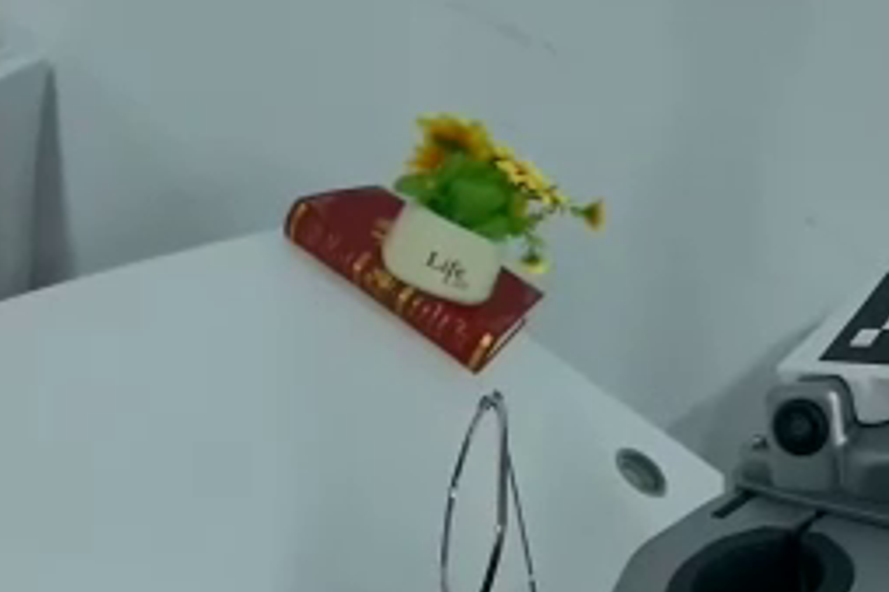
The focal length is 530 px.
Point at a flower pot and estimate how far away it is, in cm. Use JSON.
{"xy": [435, 257], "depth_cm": 52.3}
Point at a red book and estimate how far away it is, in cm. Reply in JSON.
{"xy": [341, 225], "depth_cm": 57.4}
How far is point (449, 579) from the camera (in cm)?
34.5
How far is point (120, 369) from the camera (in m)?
0.343
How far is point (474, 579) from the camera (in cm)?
35.4
